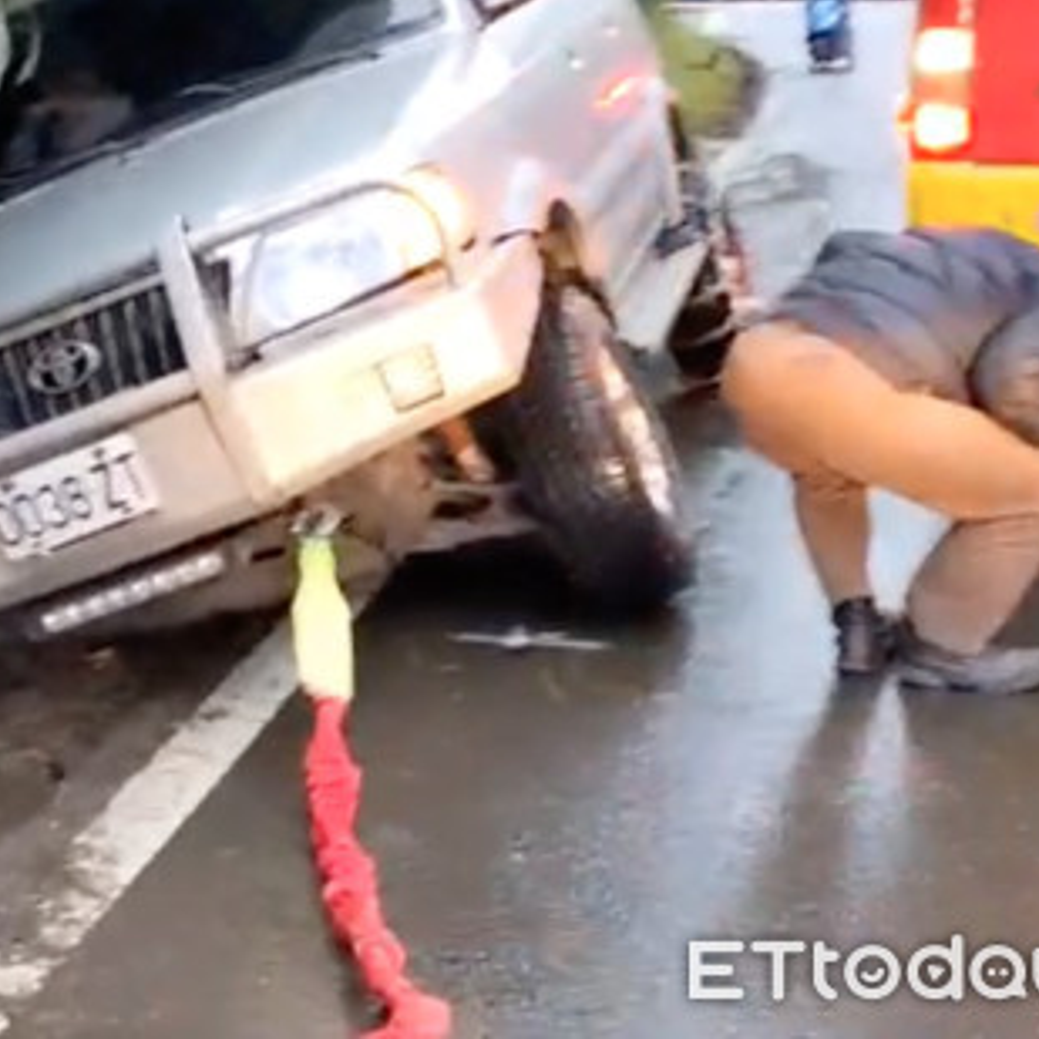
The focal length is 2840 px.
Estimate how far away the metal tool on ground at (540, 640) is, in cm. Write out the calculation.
Edge pixels: (450, 639), (609, 641)
Physical size ≈ 35.5 cm
Size in the image = √((609 - 450)² + (641 - 639)²) = 159 px
Distance = focal length × physical size / size in the image = 2840 × 35.5 / 159 = 634.1 cm
